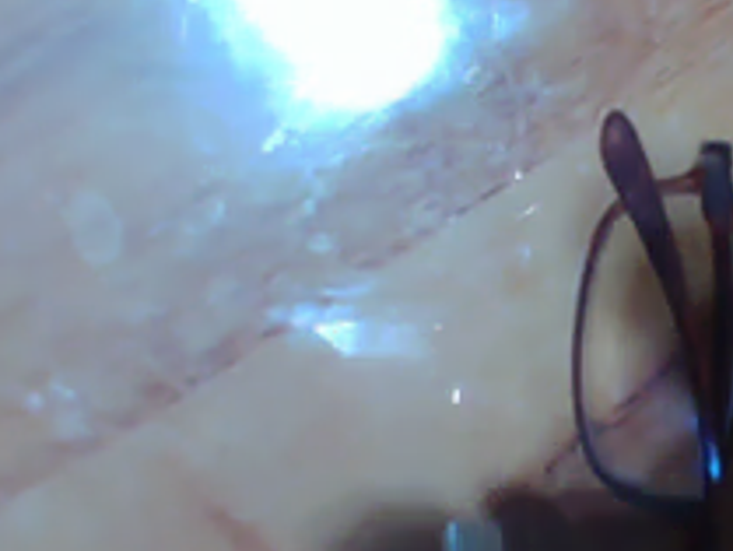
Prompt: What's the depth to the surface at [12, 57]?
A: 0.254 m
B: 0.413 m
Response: A

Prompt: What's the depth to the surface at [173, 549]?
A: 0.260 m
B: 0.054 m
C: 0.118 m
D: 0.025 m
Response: A

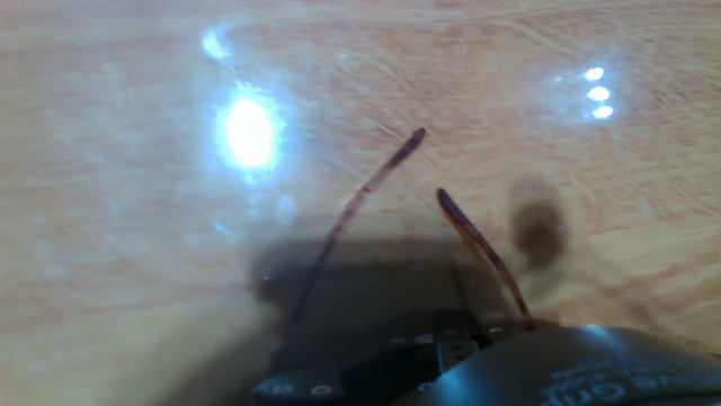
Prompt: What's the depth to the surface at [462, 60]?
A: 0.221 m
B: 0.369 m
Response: A

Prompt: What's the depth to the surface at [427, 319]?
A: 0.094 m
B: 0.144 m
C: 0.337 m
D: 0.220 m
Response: D

